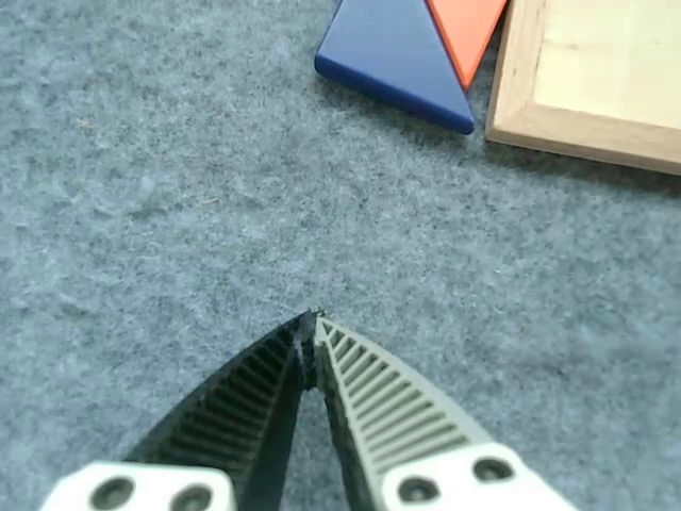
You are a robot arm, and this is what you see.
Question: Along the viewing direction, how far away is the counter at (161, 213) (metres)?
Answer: 0.134 m

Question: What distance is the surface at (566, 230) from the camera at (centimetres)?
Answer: 13.1 cm

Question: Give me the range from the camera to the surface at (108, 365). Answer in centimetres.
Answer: 12.9 cm

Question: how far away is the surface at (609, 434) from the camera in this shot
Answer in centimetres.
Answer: 12.4 cm

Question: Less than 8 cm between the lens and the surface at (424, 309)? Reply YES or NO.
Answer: NO

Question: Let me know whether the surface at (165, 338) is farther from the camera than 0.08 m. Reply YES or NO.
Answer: YES

